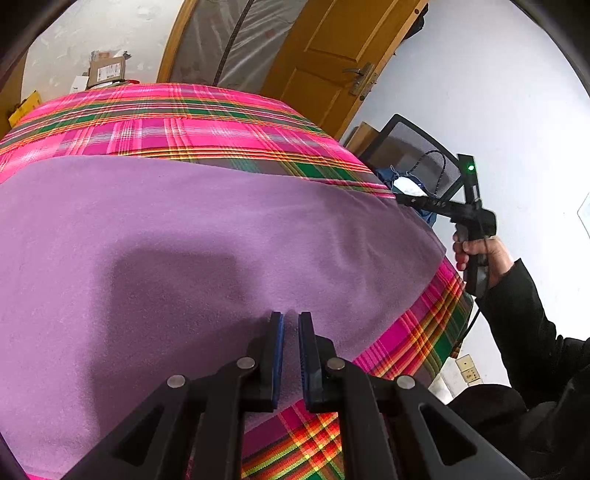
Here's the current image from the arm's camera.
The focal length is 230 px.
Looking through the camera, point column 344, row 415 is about 52 mm away.
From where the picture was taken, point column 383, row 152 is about 864 mm away.
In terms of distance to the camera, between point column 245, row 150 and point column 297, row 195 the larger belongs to point column 245, row 150.
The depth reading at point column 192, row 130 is 252 mm.
